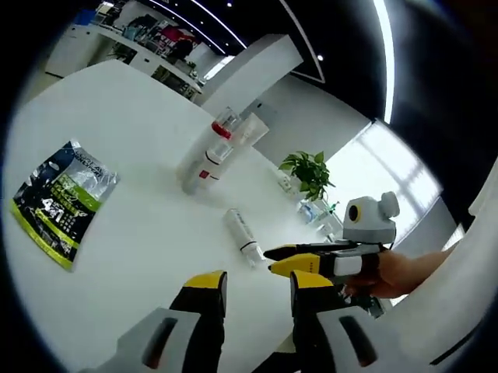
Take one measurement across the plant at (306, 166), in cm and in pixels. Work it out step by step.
Real size ≈ 31.1 cm
Endpoints: (295, 154), (325, 186)
Size in pixels = √((325 − 295)² + (186 − 154)²) = 44 px
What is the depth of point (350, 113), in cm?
228.1
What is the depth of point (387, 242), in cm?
16.1
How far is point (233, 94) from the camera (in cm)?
231.0
